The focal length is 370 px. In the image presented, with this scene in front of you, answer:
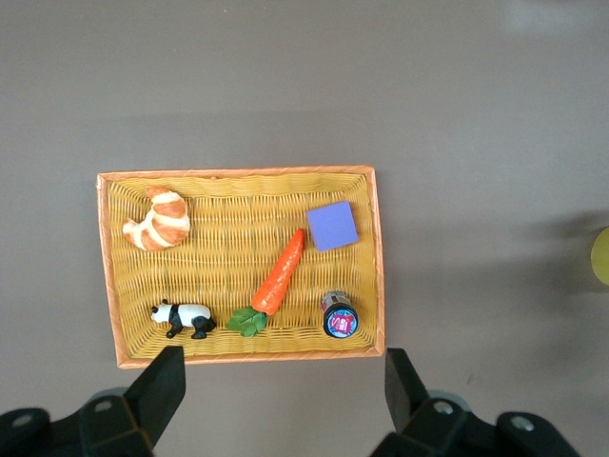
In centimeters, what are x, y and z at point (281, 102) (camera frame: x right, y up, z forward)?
(-4.1, 20.4, 57.8)

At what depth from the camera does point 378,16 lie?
576mm

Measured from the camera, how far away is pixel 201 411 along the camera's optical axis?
0.610 meters

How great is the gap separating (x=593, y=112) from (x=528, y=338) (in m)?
0.394

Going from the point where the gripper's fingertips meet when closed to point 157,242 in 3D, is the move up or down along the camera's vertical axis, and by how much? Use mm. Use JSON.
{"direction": "up", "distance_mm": 48}

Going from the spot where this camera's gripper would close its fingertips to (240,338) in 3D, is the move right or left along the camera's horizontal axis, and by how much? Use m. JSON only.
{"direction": "left", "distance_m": 0.096}

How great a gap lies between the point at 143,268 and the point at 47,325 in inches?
7.26

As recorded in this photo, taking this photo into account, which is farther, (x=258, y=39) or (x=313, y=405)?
(x=313, y=405)

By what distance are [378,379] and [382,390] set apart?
22mm

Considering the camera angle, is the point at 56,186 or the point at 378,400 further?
the point at 378,400

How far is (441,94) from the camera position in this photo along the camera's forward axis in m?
0.591

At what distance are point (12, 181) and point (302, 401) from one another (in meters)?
0.577

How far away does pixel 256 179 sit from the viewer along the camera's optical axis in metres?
0.536

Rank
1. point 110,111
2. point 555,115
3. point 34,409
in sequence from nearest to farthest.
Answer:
1. point 34,409
2. point 110,111
3. point 555,115

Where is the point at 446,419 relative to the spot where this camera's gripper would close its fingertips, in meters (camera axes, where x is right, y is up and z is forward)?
(0.049, 0.010, -0.062)

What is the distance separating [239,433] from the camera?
617 mm

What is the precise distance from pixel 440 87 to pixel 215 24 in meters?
0.366

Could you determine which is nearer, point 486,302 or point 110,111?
point 110,111

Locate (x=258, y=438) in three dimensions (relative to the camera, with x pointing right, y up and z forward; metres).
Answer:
(-0.083, -0.348, 0.619)

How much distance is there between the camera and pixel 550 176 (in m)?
0.612

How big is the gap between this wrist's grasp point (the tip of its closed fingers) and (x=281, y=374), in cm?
48.2

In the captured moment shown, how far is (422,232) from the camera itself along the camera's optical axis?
606mm

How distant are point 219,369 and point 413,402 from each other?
21.69 inches

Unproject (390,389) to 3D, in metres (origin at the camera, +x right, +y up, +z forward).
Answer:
(0.032, -0.060, 0.140)

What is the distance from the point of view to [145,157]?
57.2 cm

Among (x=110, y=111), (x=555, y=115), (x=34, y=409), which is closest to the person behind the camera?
(x=34, y=409)

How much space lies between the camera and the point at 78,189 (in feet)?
1.870
